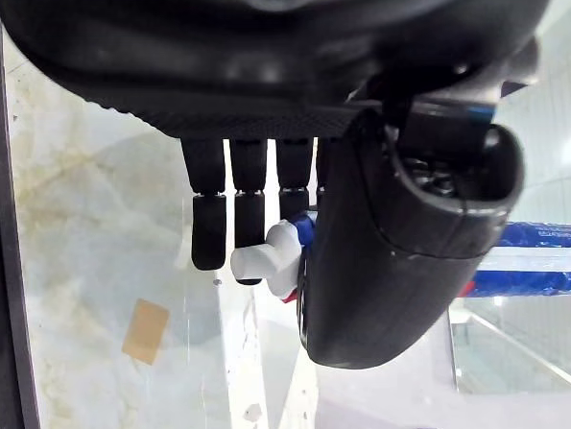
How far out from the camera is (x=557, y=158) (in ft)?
2.214

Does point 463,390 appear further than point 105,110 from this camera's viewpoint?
Yes

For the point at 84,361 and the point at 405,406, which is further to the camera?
the point at 405,406

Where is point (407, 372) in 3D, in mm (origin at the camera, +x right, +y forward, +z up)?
(279, 632, -363)

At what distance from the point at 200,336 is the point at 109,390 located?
80 millimetres

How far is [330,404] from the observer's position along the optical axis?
0.659 meters

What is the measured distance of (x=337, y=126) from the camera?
0.061 m

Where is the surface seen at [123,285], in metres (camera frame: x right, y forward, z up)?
(-0.112, 0.202, -0.050)

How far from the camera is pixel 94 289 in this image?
20.6 cm

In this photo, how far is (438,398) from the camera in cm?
62.0

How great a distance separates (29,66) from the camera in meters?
0.220

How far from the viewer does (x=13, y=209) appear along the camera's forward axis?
0.218 m

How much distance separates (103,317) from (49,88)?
167 mm

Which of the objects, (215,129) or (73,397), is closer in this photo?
(215,129)

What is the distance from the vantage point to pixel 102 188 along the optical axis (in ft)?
0.677

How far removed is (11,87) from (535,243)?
336 millimetres

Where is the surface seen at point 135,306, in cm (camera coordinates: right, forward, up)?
(-10.3, 20.0, -6.4)

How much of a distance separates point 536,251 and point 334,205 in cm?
10.0

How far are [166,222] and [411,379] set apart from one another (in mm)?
679

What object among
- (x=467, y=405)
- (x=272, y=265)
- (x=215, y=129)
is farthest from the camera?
(x=467, y=405)

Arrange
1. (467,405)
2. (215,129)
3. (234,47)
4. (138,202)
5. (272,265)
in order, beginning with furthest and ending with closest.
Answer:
(467,405), (138,202), (272,265), (215,129), (234,47)

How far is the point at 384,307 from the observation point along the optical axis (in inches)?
2.35

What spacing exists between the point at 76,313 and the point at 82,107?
145 mm
